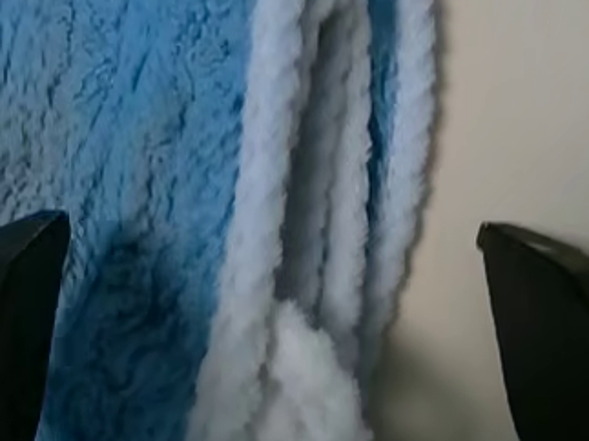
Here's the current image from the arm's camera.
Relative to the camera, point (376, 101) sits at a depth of 5.3 in.
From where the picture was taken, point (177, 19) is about 5.4 in away.
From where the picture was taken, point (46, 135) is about 5.5 in away.
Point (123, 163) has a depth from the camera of 5.2 in.
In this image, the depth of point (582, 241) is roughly 4.8 in.
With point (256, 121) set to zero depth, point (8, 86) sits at 1.0 in.
